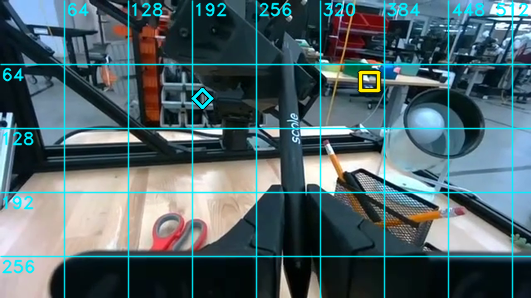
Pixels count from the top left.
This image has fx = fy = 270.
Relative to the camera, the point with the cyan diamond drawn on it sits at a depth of 202.0 cm.
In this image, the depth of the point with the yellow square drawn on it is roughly 227.1 cm.
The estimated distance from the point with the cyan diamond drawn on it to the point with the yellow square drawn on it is 138.8 cm.
